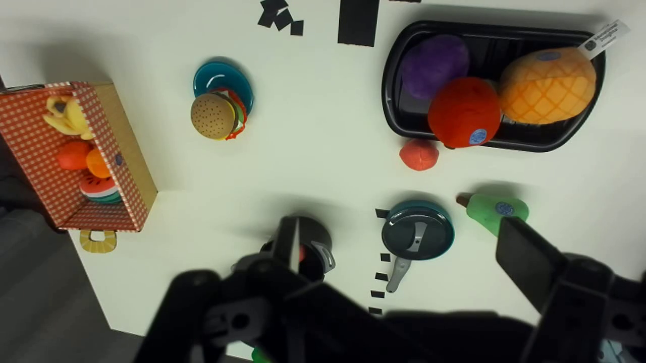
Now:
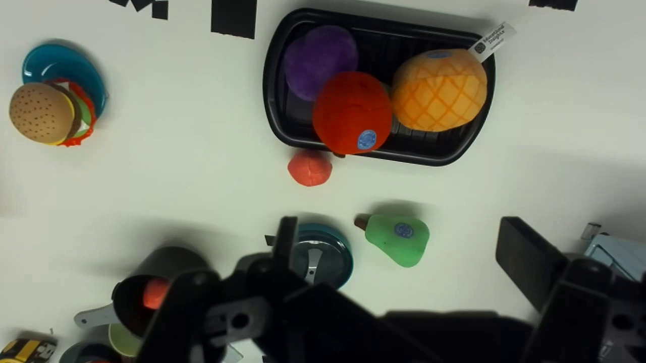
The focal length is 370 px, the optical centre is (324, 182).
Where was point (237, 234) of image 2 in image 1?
[352, 208]
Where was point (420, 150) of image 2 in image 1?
[524, 138]
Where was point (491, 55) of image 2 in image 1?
[602, 52]
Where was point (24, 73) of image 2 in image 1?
[194, 85]
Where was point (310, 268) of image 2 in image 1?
[416, 238]
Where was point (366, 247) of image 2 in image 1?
[467, 221]
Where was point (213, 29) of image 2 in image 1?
[339, 41]
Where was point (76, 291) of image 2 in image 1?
[225, 248]
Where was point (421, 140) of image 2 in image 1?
[524, 128]
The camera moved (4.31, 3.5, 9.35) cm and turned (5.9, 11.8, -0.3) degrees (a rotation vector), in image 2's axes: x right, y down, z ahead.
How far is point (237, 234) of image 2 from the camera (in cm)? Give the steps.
Same point in image 1: (352, 208)
Lens distortion: small
Corrected for the turn = (352, 208) rotated by (-5.9, -11.8, 0.3) degrees = (275, 247)
Disparity in x = 275 - 237 = 38 px
Pixels from centre = 275 - 324 = -49 px
Depth = (focal length * move right - pixels from centre * move ahead) / disparity = (370 * 4.31 - (-49) * 9.35) / 38 = (1594.7 - (-458.15)) / 38 = 2052.85 / 38 = 54.0 cm
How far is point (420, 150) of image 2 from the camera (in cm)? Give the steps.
Same point in image 1: (524, 138)
Lens distortion: small
Corrected for the turn = (524, 138) rotated by (-5.9, -11.8, 0.3) degrees = (433, 179)
Disparity in y = 179 - 150 = 29 px
Pixels from centre = 179 - 182 = -3 px
Depth = (focal length * move down - pixels from centre * move ahead) / disparity = (370 * 3.5 - (-3) * 9.35) / 29 = (1295 - (-28.05)) / 29 = 1323.05 / 29 = 45.6 cm
